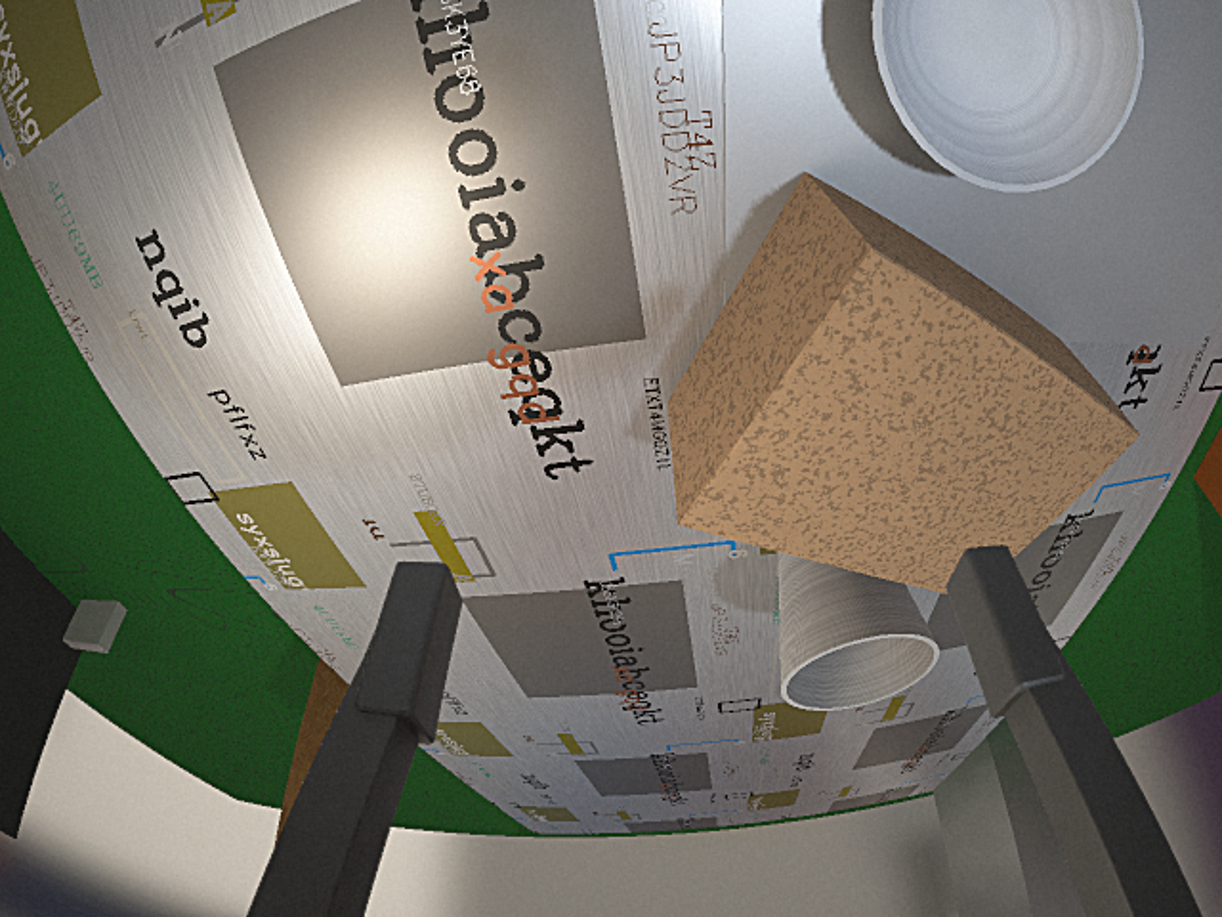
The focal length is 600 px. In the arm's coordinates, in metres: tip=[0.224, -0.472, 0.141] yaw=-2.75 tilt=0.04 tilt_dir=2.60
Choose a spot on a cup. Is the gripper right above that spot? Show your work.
Cup: at (841, 619)
Going straight down, the gripper lands at: (664, 215)
Gap right in the image ~ 0.083 m
Gap up in the image ~ -0.166 m
Image right, in the arm's axes = (cos(yaw), sin(yaw)) = (cos(-2.75), sin(-2.75)) = (-0.924, -0.382)
Image up, in the arm's axes = (-sin(yaw), cos(yaw)) = (0.382, -0.924)
Move = gap right * image right + gap up * image up = 0.083 * (-0.924, -0.382) + (-0.166) * (0.382, -0.924) = (-0.140, 0.122) m
Target = tip + move = (0.224, -0.472) + (-0.140, 0.122) = (0.084, -0.350) m
Length of the move = sqrt((-0.140)**2 + 0.122**2) = 0.186 m
Lined up (within 0.02 m)? 0.186 >= 0.02, so no
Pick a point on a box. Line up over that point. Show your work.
Box: at (881, 404)
Going straight down, the gripper lands at: (664, 215)
Gap right in the image ~ 0.068 m
Gap up in the image ~ -0.035 m
Image right, in the arm's axes = (cos(yaw), sin(yaw)) = (cos(-2.75), sin(-2.75)) = (-0.924, -0.382)
Image up, in the arm's axes = (-sin(yaw), cos(yaw)) = (0.382, -0.924)
Move = gap right * image right + gap up * image up = 0.068 * (-0.924, -0.382) + (-0.035) * (0.382, -0.924) = (-0.076, 0.006) m
Target = tip + move = (0.224, -0.472) + (-0.076, 0.006) = (0.148, -0.466) m
Length of the move = sqrt((-0.076)**2 + 0.006**2) = 0.076 m
Lined up to begin with (within 0.02 m)? 0.076 >= 0.02, so no
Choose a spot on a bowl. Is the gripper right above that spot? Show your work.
Bowl: at (1011, 83)
Going straight down, the gripper lands at: (664, 215)
Gap right in the image ~ 0.135 m
Gap up in the image ~ 0.070 m
Image right, in the arm's axes = (cos(yaw), sin(yaw)) = (cos(-2.75), sin(-2.75)) = (-0.924, -0.382)
Image up, in the arm's axes = (-sin(yaw), cos(yaw)) = (0.382, -0.924)
Move = gap right * image right + gap up * image up = 0.135 * (-0.924, -0.382) + 0.070 * (0.382, -0.924) = (-0.098, -0.116) m
Target = tip + move = (0.224, -0.472) + (-0.098, -0.116) = (0.126, -0.588) m
Length of the move = sqrt((-0.098)**2 + (-0.116)**2) = 0.152 m
Lined up (within 0.02 m)? 0.152 >= 0.02, so no
